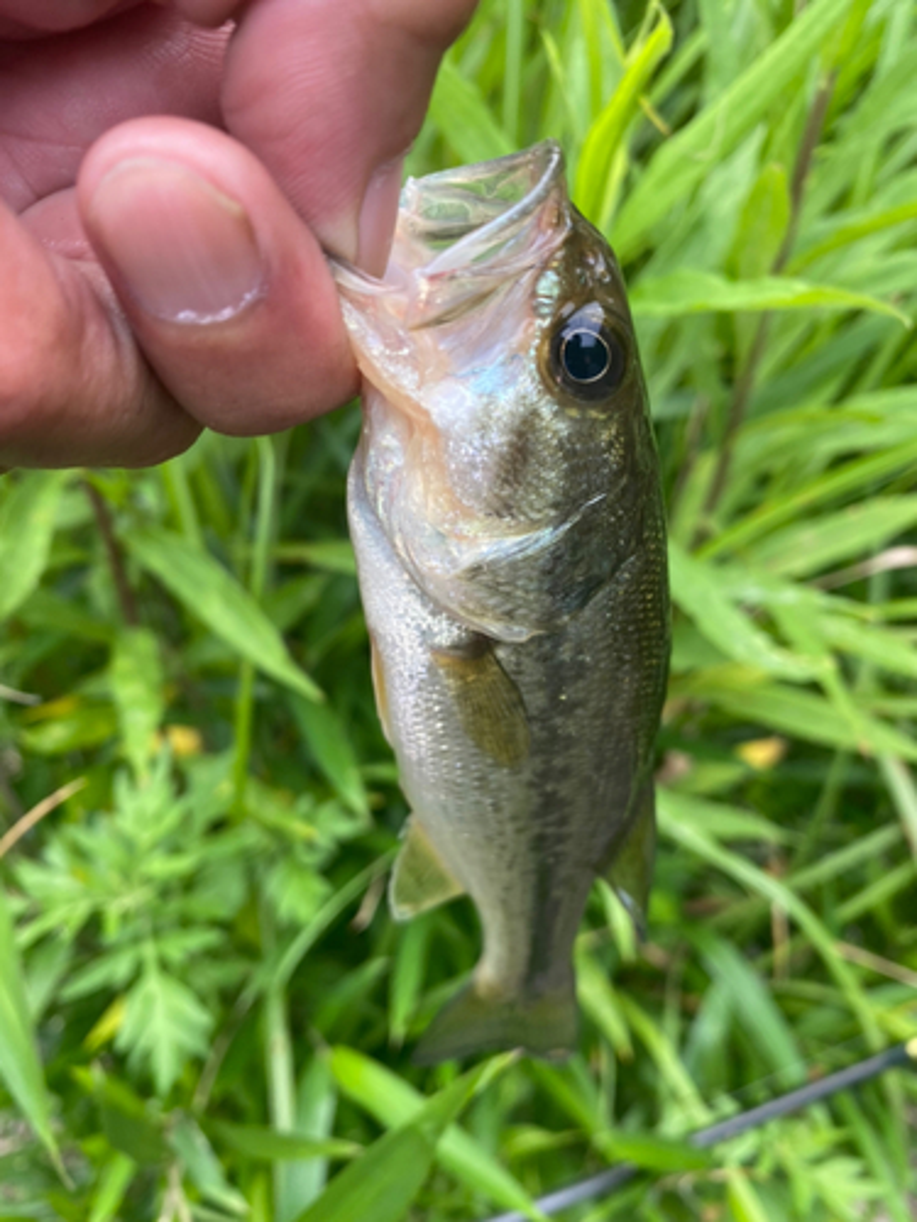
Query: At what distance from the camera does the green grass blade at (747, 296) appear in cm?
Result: 18
